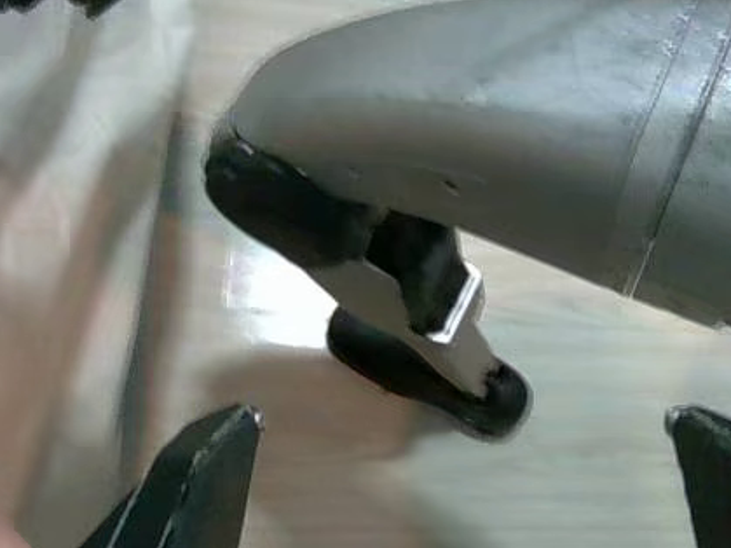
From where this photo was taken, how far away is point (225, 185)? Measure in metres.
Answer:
About 0.317 metres.
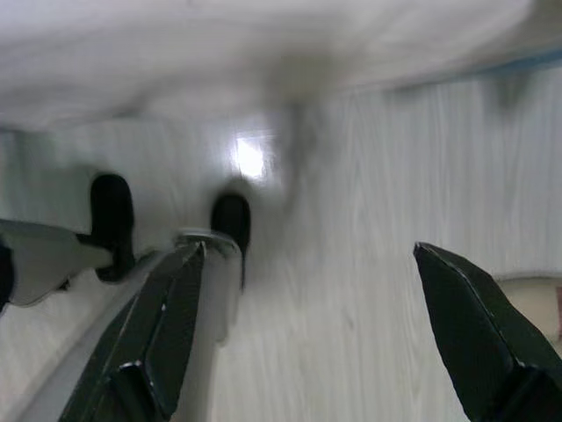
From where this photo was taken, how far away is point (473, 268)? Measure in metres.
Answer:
About 0.090 metres.
